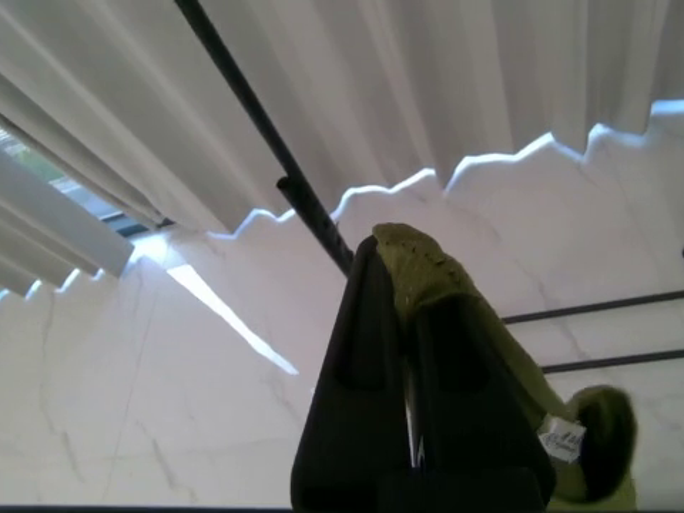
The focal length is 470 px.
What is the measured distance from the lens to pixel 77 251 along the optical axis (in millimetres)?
1749

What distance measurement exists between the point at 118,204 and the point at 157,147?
0.398 meters

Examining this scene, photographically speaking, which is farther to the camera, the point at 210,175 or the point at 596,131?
the point at 210,175

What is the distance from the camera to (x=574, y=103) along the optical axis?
1266 millimetres

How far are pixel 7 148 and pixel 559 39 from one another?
66.69 inches

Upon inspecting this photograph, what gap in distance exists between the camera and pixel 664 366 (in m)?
1.012

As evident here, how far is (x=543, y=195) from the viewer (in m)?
1.361

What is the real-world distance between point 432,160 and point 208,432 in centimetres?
105.8

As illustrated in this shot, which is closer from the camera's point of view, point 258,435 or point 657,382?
point 657,382

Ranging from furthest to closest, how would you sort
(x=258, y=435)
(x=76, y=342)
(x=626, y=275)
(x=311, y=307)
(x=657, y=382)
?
(x=76, y=342) > (x=311, y=307) > (x=258, y=435) > (x=626, y=275) > (x=657, y=382)

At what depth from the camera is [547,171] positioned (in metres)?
1.397

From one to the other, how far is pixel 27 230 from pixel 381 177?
1.295 meters

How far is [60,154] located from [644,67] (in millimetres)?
1719

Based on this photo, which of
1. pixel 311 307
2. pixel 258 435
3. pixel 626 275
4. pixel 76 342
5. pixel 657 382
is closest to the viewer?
pixel 657 382

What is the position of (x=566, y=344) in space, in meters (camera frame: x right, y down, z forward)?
(0.556, 0.216, 1.117)

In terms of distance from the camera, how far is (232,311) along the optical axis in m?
1.550

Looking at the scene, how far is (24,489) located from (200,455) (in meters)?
0.623

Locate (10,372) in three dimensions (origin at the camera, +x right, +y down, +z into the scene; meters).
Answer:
(-1.261, 0.444, 1.778)

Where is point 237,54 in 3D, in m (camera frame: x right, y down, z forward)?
(-0.266, -0.519, 1.191)

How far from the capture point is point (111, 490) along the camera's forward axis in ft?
4.379

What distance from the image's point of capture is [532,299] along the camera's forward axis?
47.67 inches

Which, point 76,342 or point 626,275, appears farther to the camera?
point 76,342

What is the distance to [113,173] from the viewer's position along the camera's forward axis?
1598 mm
